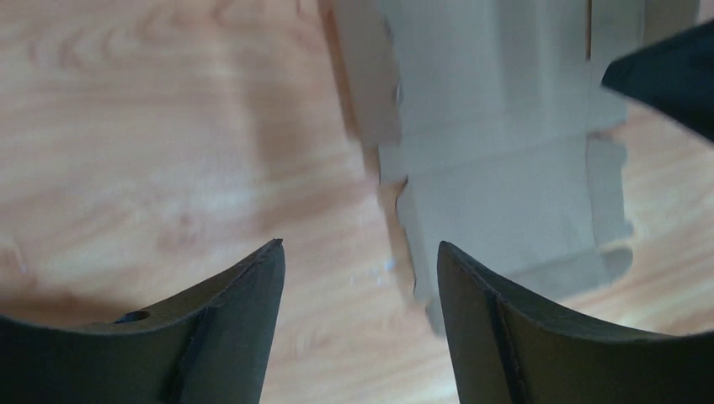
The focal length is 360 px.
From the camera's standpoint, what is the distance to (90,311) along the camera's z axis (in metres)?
0.208

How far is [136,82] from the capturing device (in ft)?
0.590

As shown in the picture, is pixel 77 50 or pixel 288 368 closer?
pixel 77 50

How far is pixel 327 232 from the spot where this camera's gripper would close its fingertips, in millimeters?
75

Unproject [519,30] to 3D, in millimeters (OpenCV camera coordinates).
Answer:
(90, -101, 208)

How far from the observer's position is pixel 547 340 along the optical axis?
6.2 cm

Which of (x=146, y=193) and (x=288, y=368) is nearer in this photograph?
(x=146, y=193)

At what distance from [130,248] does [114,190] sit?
0.111 feet

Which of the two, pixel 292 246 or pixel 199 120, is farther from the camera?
pixel 292 246

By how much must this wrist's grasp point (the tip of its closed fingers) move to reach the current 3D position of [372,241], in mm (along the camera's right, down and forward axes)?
(7, 5, 79)

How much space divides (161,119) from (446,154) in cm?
15.9

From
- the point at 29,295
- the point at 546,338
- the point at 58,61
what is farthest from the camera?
the point at 29,295

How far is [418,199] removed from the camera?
0.226m

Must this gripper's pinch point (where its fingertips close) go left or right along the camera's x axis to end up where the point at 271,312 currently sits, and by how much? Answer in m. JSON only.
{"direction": "left", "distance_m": 0.031}

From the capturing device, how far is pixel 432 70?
0.205 metres

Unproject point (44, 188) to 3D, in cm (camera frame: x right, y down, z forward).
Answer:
(-16.5, -0.9, 18.5)

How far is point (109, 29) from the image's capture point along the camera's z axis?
0.563 ft

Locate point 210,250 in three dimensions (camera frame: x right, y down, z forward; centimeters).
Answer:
(-8.9, 2.6, 21.1)

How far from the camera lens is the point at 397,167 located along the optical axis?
218 mm

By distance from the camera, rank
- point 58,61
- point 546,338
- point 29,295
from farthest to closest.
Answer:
point 29,295 > point 58,61 > point 546,338

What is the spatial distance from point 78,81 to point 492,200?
0.238m

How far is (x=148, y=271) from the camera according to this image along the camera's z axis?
207 mm

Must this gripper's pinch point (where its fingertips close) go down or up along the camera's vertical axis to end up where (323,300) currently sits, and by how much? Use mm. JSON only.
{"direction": "down", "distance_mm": 43}

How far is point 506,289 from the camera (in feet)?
0.317

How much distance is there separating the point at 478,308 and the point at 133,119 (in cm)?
18.6

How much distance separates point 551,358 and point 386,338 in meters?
0.203

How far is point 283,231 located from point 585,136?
203 millimetres
